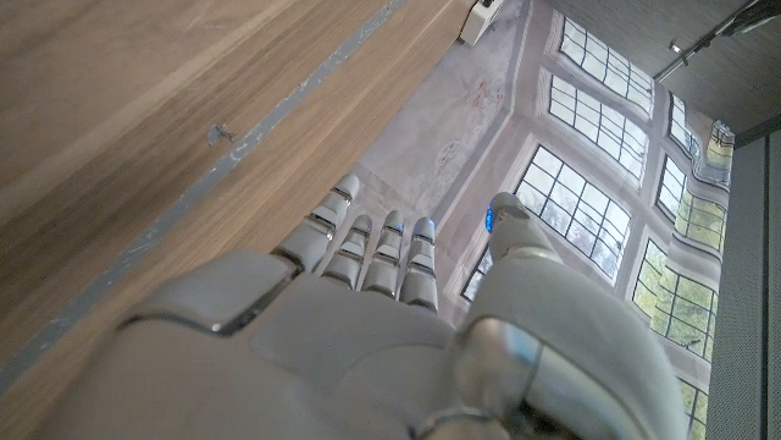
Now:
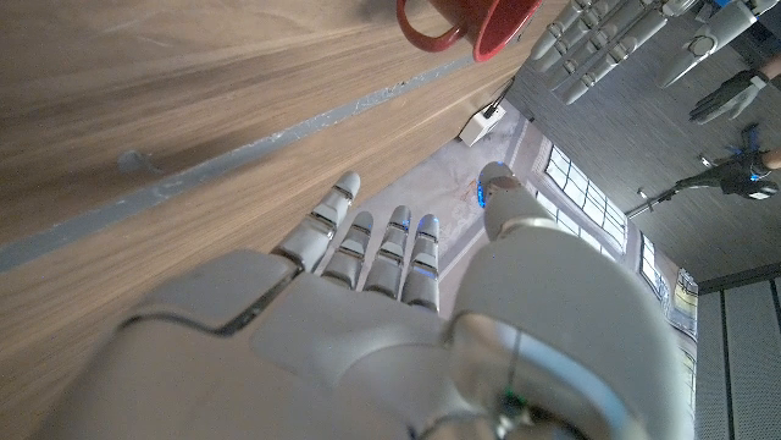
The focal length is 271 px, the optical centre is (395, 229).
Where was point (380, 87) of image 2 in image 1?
[379, 7]
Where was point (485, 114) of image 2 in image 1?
[484, 2]
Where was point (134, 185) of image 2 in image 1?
[219, 153]
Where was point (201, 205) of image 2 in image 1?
[261, 162]
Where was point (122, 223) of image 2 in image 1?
[216, 186]
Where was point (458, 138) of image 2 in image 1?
[459, 40]
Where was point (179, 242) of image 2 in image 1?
[252, 197]
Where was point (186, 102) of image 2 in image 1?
[240, 72]
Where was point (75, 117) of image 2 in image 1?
[180, 106]
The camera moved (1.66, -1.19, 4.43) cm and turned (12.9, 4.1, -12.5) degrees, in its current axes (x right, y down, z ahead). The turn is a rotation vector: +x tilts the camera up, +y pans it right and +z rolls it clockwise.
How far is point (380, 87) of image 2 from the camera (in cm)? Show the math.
Same point in image 1: (379, 7)
Lens distortion: small, but non-square pixels can throw off triangulation
Estimated depth ≈ 27.4 cm
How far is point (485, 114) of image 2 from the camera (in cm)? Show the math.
Same point in image 1: (484, 2)
Lens distortion: small, but non-square pixels can throw off triangulation
Estimated depth ≈ 71.2 cm
